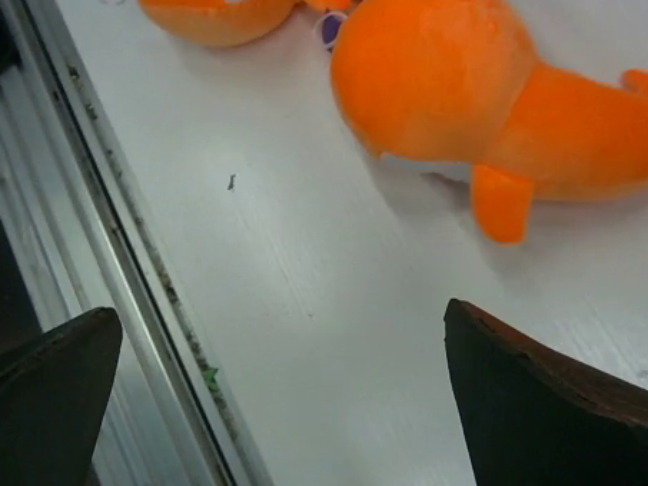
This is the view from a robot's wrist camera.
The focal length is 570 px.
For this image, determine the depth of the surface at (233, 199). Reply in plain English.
The photo places the surface at (233, 199) at a depth of 0.416 m.
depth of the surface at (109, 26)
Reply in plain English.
In camera coordinates, the surface at (109, 26) has a depth of 0.471 m.
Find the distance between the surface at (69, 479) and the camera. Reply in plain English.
The surface at (69, 479) lies at roughly 0.114 m from the camera.
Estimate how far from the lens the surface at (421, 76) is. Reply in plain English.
In this image, the depth of the surface at (421, 76) is roughly 0.286 m.
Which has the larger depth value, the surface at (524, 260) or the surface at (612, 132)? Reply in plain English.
Comparing the surface at (524, 260) with the surface at (612, 132), the object at greater depth is the surface at (524, 260).
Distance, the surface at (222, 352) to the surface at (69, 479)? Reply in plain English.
Between the surface at (222, 352) and the surface at (69, 479), the distance is 0.293 m.
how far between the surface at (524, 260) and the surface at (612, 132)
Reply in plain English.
From the surface at (524, 260) to the surface at (612, 132) it is 0.093 m.
